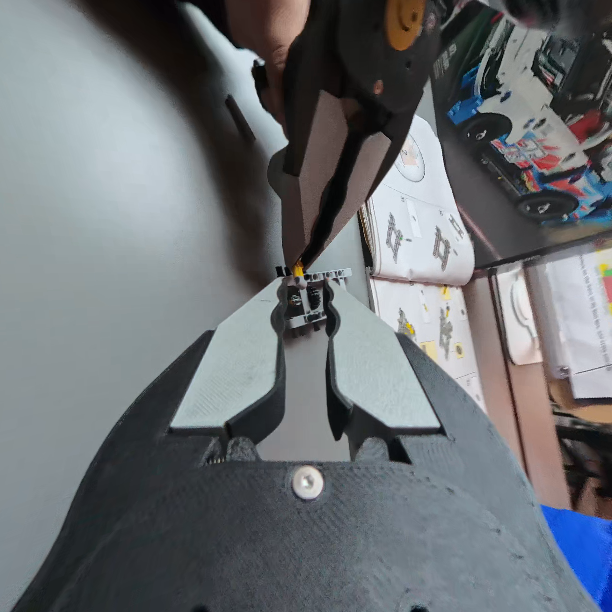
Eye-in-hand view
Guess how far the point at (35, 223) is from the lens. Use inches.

5.4 in

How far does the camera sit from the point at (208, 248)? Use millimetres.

186 mm

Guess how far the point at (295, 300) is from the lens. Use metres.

0.201 m

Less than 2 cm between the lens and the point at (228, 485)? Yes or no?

no

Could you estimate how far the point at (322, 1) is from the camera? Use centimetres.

10.8 cm

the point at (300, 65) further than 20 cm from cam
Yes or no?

no

